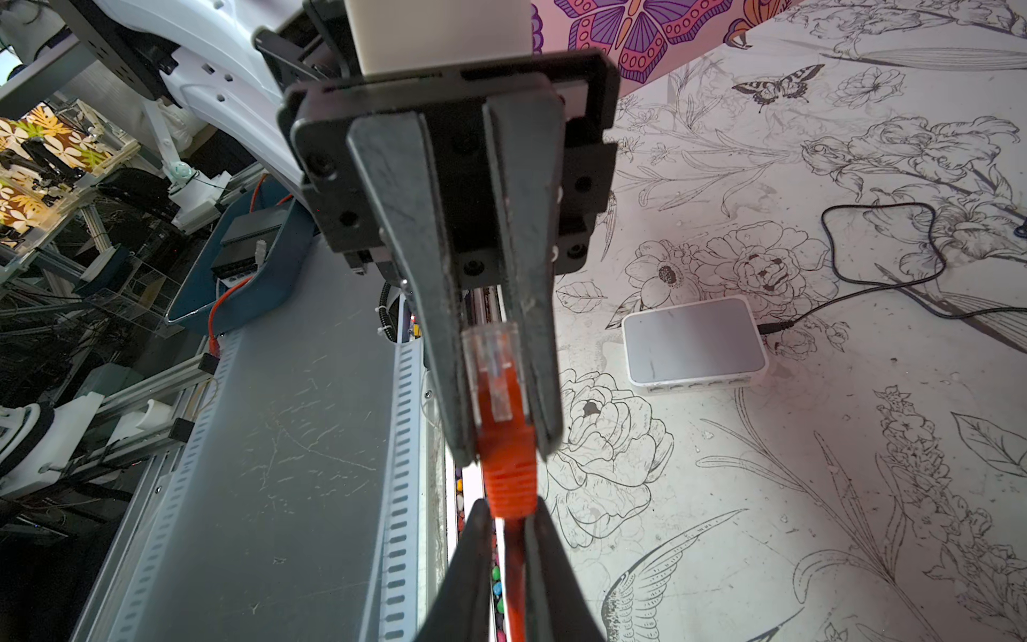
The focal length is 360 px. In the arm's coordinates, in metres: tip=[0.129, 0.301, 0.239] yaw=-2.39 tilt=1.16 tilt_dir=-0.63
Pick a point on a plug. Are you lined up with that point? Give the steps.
Plug: at (495, 377)
Spot straight below the gripper: (623, 576)
Gap right in the picture ≈ 0.014 m, after correcting for the viewing angle (in raw pixels, the point is left of the landing spot)
Gap up in the picture ≈ 0.018 m
Picture right, in the arm's axes = (cos(yaw), sin(yaw)) = (cos(-2.39), sin(-2.39)) = (-0.731, -0.683)
Picture up, in the arm's axes = (-sin(yaw), cos(yaw)) = (0.683, -0.731)
Move = gap right × picture right + gap up × picture up = 0.014 × (-0.731, -0.683) + 0.018 × (0.683, -0.731) = (0.002, -0.023) m
Goal = tip + move = (0.129, 0.301) + (0.002, -0.023) = (0.131, 0.278) m
Distance to move = √(0.002² + (-0.023)²) = 0.023 m
Lined up (within 0.02 m)? 0.023 ≥ 0.02, so no
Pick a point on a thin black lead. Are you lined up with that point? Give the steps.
Thin black lead: at (895, 285)
Spot straight below the gripper: (623, 576)
Gap right in the picture ≈ 0.243 m
Gap up in the picture ≈ 0.170 m
Picture right, in the arm's axes = (cos(yaw), sin(yaw)) = (cos(-2.39), sin(-2.39)) = (-0.731, -0.683)
Picture up, in the arm's axes = (-sin(yaw), cos(yaw)) = (0.683, -0.731)
Move = gap right × picture right + gap up × picture up = 0.243 × (-0.731, -0.683) + 0.170 × (0.683, -0.731) = (-0.062, -0.290) m
Goal = tip + move = (0.129, 0.301) + (-0.062, -0.290) = (0.067, 0.011) m
Distance to move = √((-0.062)² + (-0.290)²) = 0.297 m
Lined up (within 0.02 m)? 0.297 ≥ 0.02, so no
